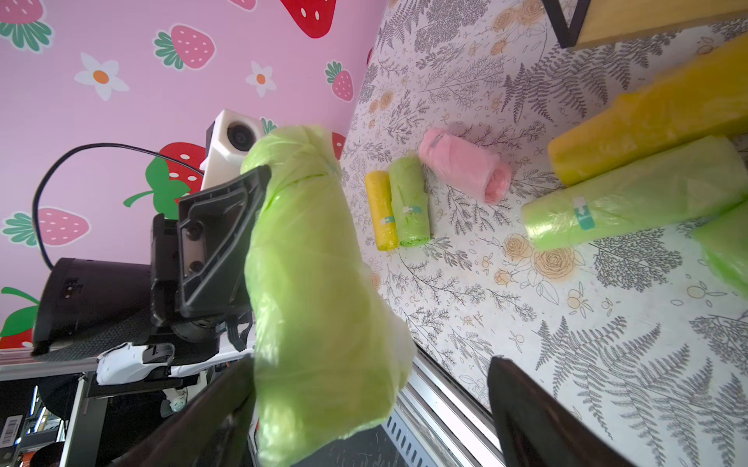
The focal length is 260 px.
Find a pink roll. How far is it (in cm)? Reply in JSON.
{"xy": [468, 167], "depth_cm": 31.8}
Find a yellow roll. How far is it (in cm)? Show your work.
Pixel: (378, 179)
Opposite edges: (375, 171), (389, 250)
Size in pixels = sqrt((389 - 375)**2 + (250 - 171)**2) = 80 px
True size ~ 13.4 cm
Depth = focal length * true size / size in pixels = 260 * 13.4 / 80 = 43.5 cm
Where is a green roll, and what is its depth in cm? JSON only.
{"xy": [632, 206], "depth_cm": 21.7}
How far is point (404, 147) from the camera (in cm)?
49.1
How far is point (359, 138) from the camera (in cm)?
61.1
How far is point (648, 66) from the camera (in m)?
0.256
